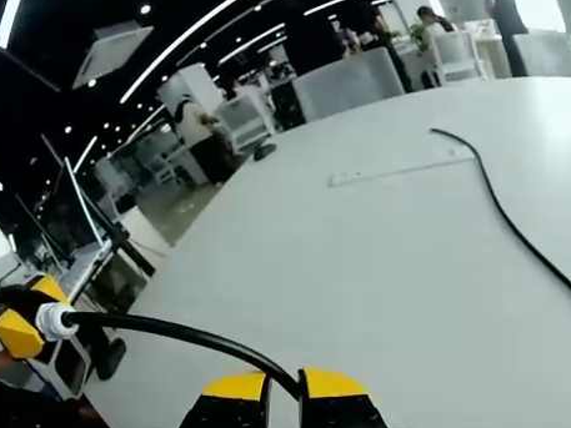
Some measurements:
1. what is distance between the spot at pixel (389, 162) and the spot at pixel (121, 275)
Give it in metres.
2.262 metres
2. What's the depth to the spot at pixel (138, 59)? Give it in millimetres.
3545 millimetres
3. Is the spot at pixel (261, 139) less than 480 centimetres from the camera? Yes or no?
yes
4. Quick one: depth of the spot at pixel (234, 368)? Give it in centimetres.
28.3 centimetres
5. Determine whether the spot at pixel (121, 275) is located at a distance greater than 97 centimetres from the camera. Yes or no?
yes
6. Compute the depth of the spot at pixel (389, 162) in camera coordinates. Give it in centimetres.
51.3 centimetres
